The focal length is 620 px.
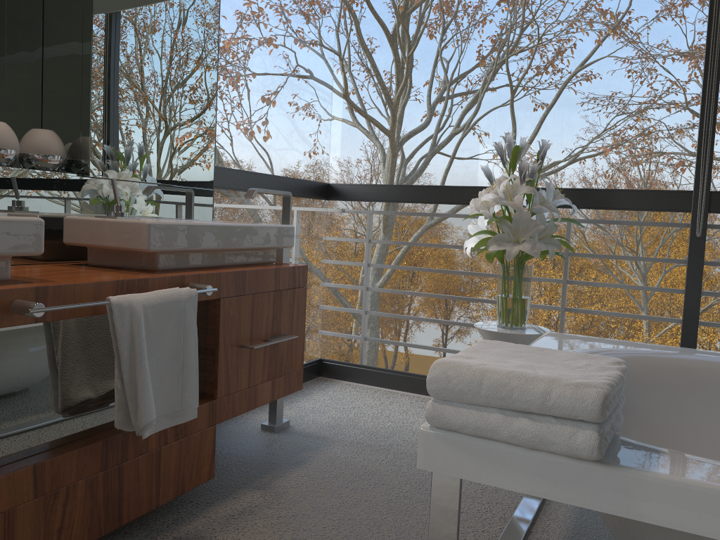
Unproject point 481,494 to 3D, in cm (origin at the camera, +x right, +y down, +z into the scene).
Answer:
(40, 77, 207)

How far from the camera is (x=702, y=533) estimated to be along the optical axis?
38.2 inches

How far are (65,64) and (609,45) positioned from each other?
3913 millimetres

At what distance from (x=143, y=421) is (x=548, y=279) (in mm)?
5625

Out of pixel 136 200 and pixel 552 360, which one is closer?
pixel 552 360

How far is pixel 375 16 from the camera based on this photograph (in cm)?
1504

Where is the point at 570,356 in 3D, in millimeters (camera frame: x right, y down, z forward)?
(424, 187, 1256)

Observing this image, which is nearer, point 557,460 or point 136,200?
point 557,460

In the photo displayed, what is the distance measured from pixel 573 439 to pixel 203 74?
2010 millimetres

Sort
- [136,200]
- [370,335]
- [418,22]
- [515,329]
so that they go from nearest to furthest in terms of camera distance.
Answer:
[136,200] → [515,329] → [418,22] → [370,335]

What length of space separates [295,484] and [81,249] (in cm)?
104

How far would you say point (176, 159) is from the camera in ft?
7.64

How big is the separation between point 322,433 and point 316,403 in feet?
1.38

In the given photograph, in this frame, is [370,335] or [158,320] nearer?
[158,320]

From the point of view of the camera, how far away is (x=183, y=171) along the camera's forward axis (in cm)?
239

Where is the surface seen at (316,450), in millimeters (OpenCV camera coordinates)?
(-166, 715, 2390)

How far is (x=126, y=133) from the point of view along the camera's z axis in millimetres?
2115

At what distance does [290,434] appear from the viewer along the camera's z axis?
2.55 meters

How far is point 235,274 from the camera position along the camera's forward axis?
1.98 m

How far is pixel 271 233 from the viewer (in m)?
2.24

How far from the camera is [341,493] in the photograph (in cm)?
202

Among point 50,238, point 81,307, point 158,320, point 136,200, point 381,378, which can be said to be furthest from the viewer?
point 381,378

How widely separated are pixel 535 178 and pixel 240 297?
131cm
